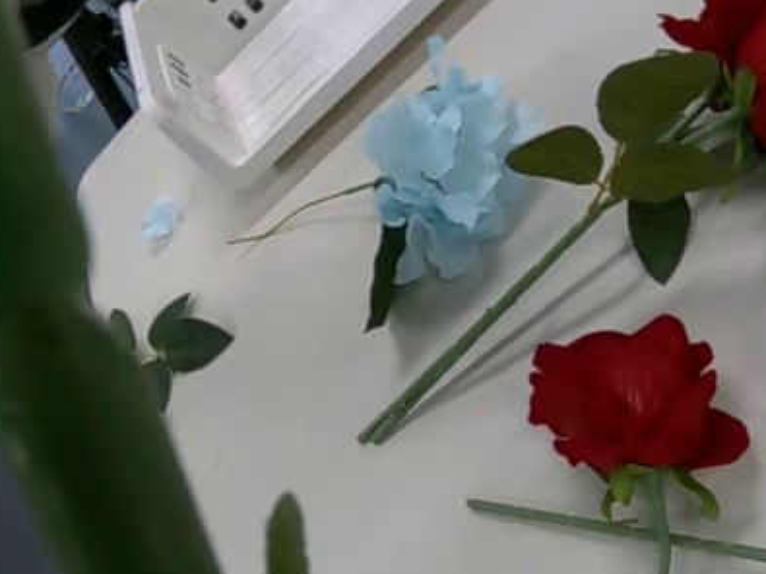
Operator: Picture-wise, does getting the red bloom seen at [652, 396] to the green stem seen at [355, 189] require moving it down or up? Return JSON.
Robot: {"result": "up"}
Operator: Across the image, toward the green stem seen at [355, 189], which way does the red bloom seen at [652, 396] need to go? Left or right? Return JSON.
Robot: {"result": "left"}
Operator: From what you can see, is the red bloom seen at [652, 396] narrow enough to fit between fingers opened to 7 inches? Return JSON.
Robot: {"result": true}
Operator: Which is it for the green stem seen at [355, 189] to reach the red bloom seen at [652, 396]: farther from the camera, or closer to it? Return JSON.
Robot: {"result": "closer"}
